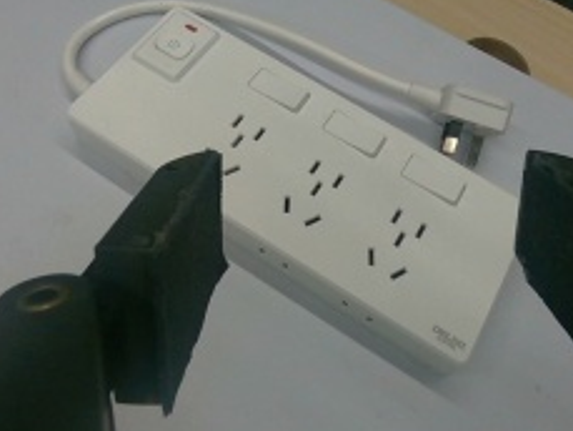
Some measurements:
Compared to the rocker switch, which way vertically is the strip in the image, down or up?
Down
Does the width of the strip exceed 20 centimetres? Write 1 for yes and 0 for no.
0
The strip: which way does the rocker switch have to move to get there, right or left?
Right
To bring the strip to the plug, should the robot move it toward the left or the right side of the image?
Right
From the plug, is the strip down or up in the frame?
Down
